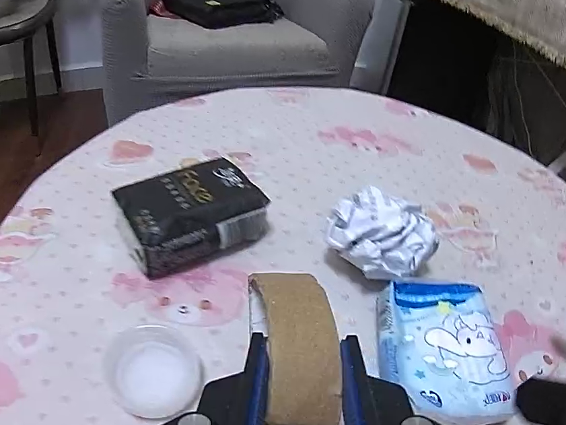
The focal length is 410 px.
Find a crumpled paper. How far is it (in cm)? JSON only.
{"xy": [381, 234], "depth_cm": 19.9}
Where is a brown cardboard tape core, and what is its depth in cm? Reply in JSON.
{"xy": [296, 349], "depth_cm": 11.3}
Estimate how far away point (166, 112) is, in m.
0.31
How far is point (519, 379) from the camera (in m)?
0.18
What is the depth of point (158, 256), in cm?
18.6
